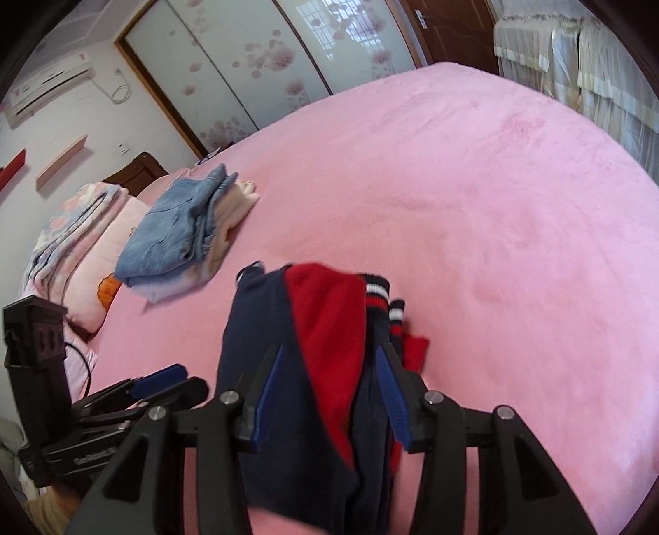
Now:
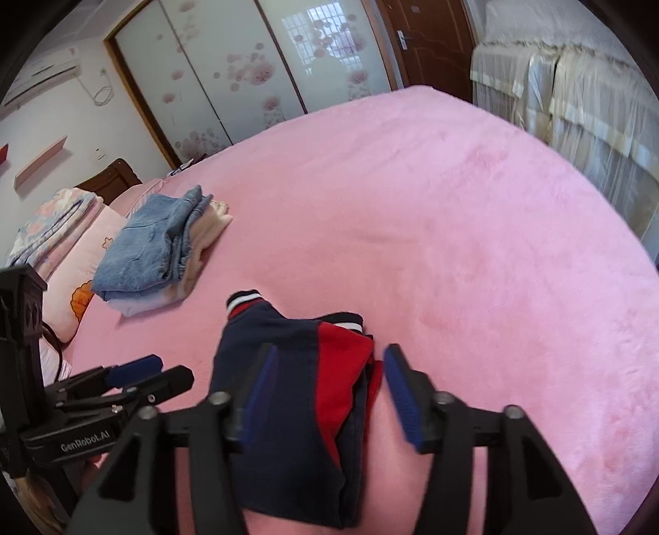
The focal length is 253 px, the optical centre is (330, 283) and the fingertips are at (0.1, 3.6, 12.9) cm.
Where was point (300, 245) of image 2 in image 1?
[333, 217]
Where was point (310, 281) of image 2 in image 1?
[344, 252]
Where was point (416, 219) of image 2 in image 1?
[456, 184]
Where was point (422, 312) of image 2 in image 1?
[472, 282]
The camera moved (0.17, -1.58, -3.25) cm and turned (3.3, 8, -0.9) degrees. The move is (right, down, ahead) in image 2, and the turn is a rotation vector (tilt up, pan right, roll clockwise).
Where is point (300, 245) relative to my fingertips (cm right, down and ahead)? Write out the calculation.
Match in image 1: (333, 217)
Lens distortion: too large to triangulate
Depth ≈ 36.8 cm
Right of the camera = (x - centre x) · depth / focal length = (300 - 330) · 36.8 / 253 = -4.4 cm
Down from the camera = (y - centre y) · depth / focal length = (245 - 283) · 36.8 / 253 = -5.5 cm
Offset = (right, down, depth) - fingertips = (-4.4, -5.5, 36.8) - (0.1, 3.6, 12.9) = (-4.5, -9.1, 23.9) cm
Would closing now pinch that exact spot? no
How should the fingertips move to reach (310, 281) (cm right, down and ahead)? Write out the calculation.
Match in image 1: (344, 252)
Lens distortion: small
With the camera's turn undone = (344, 252) rotated by (-3.3, -8, 0.9) degrees = (309, 267)
Disparity in y = 267 - 281 = -14 px
Pixels from centre = 267 - 283 = -16 px
Depth = (focal length · move down - pixels from centre · move ahead) / disparity = (253 · (-1.58) - (-16) · (-3.25)) / (-14) = (-399.74 - 52) / (-14) = -451.74 / (-14) = 32.3 cm
Right of the camera = (x - centre x) · depth / focal length = (310 - 330) · 32.3 / 253 = -2.6 cm
Down from the camera = (y - centre y) · depth / focal length = (281 - 283) · 32.3 / 253 = -0.3 cm
Offset = (right, down, depth) - fingertips = (-2.6, -0.3, 32.3) - (0.1, 3.6, 12.9) = (-2.7, -3.9, 19.4) cm
Would closing now pinch that exact spot? no
